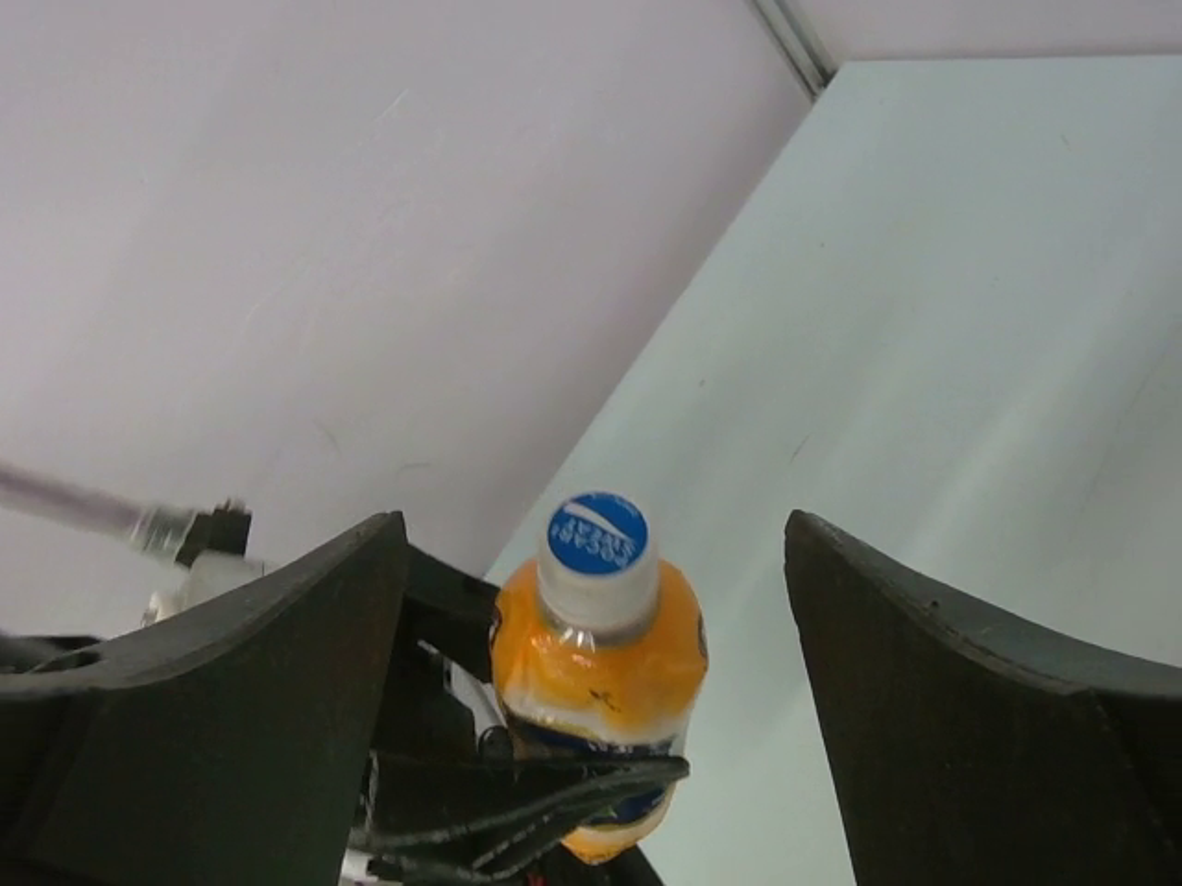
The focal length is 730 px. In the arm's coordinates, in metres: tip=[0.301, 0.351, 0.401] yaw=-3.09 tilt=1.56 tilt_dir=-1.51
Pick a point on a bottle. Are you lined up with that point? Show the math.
Bottle: at (597, 641)
Where the gripper would land if it went straight down: (1068, 822)
Offset right in the picture ≈ -0.034 m
Offset up in the picture ≈ -0.001 m
Picture right, in the arm's axes = (cos(yaw), sin(yaw)) = (cos(-3.09), sin(-3.09)) = (-0.999, -0.052)
Picture up, in the arm's axes = (-sin(yaw), cos(yaw)) = (0.052, -0.999)
Move = offset right · picture right + offset up · picture up = -0.034 · (-0.999, -0.052) + (-0.001) · (0.052, -0.999) = (0.034, 0.003) m
Target = tip + move = (0.301, 0.351) + (0.034, 0.003) = (0.335, 0.354) m
Length of the move = √(0.034² + 0.003²) = 0.034 m
Lined up (within 0.02 m)? 0.034 ≥ 0.02, so no
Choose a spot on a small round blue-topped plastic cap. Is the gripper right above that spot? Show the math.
Small round blue-topped plastic cap: at (597, 558)
Where the gripper would land if it went straight down: (1068, 822)
Offset right in the picture ≈ -0.017 m
Offset up in the picture ≈ 0.009 m
Picture right, in the arm's axes = (cos(yaw), sin(yaw)) = (cos(-3.09), sin(-3.09)) = (-0.999, -0.052)
Picture up, in the arm's axes = (-sin(yaw), cos(yaw)) = (0.052, -0.999)
Move = offset right · picture right + offset up · picture up = -0.017 · (-0.999, -0.052) + 0.009 · (0.052, -0.999) = (0.017, -0.008) m
Target = tip + move = (0.301, 0.351) + (0.017, -0.008) = (0.318, 0.343) m
Length of the move = √(0.017² + (-0.008)²) = 0.019 m
Lined up (within 0.02 m)? 0.019 < 0.02, so yes
